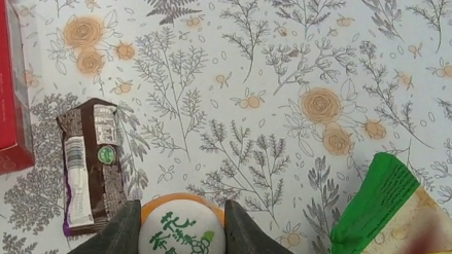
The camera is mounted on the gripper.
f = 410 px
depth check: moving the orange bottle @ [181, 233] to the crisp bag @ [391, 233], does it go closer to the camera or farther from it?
farther
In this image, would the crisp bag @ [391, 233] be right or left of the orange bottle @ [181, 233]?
right
